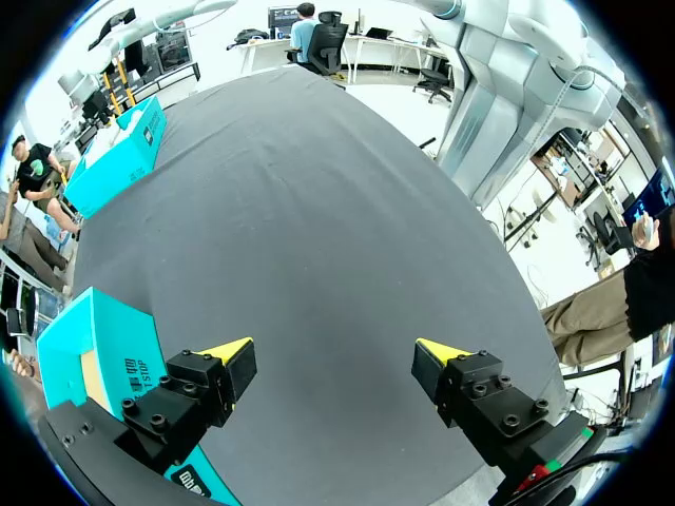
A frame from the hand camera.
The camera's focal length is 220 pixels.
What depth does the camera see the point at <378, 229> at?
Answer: 36.4 cm.
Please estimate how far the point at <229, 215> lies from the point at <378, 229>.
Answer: 26.0 cm.
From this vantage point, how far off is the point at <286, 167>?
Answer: 41.8 cm.
